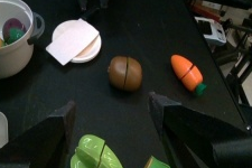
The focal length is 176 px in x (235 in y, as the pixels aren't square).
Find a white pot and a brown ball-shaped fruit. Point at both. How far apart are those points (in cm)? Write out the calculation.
White pot: at (4, 35), depth ~ 33.2 cm
Brown ball-shaped fruit: at (124, 73), depth ~ 32.3 cm
Gap in the image plane ~ 23.3 cm
Depth gap = 33.2 - 32.3 = 0.9 cm
Distance = sqrt(gap in the image plane**2 + depth gap**2) = sqrt(23.3**2 + 0.9**2) = 23.3 cm
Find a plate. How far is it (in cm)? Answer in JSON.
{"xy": [63, 29], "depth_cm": 40.6}
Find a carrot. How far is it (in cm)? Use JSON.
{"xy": [185, 71], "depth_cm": 36.8}
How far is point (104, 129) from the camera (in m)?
0.30
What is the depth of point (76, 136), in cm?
29.0
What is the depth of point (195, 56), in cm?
45.9
